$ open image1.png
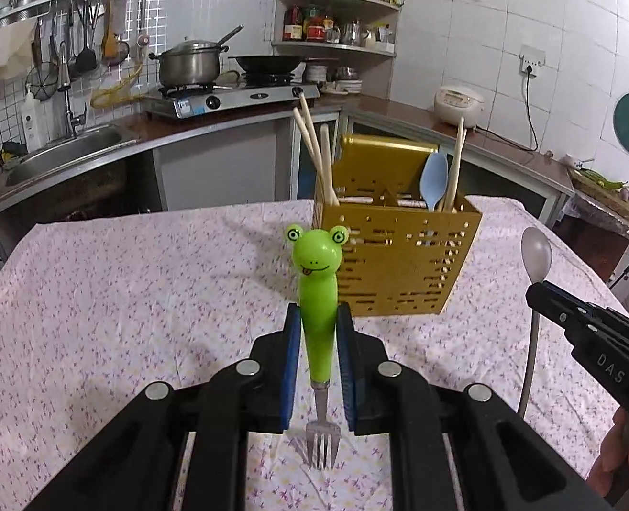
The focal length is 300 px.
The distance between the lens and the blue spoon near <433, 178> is 28.7 cm.
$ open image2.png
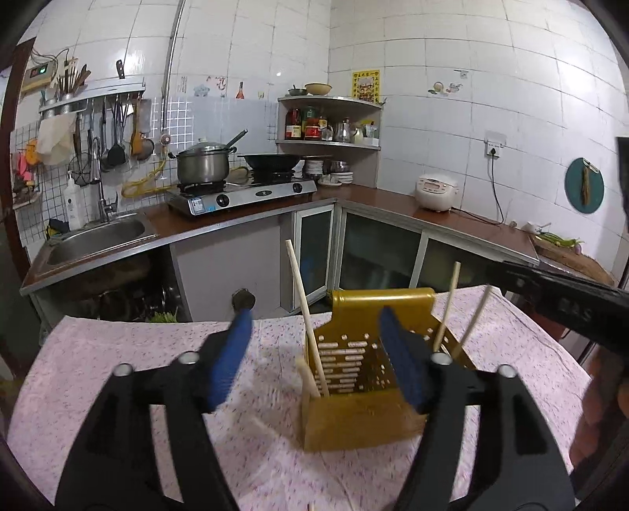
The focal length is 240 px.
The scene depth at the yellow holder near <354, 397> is 15.2 cm.
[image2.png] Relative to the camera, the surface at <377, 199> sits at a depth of 139.6 cm.
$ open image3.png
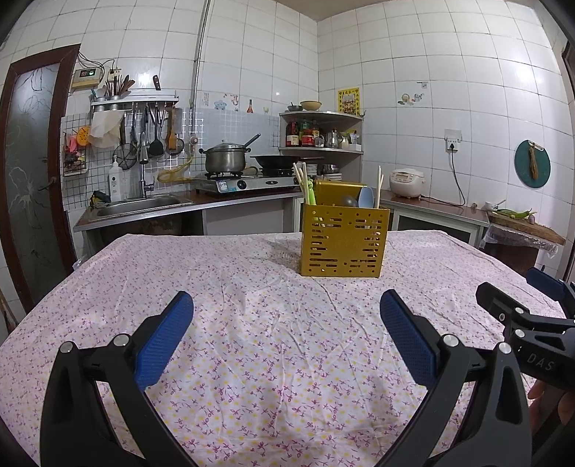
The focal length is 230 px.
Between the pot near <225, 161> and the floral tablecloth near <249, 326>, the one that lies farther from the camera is the pot.
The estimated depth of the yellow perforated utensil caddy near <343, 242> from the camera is 39.0 cm.
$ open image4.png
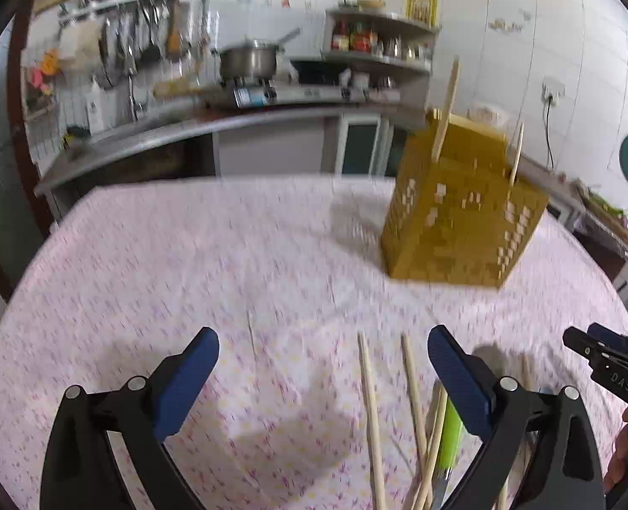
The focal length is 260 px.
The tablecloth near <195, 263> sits 24.7 cm from the camera.
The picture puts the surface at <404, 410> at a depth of 15.8 cm.
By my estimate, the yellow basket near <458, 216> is 20.7 cm from the camera.
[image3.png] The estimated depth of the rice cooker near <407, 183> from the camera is 134.0 cm.
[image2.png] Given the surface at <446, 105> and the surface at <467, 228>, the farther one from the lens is the surface at <446, 105>.
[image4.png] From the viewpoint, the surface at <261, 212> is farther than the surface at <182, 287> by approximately 10.2 cm.
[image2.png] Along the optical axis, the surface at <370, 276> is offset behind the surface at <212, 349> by 132.3 cm.
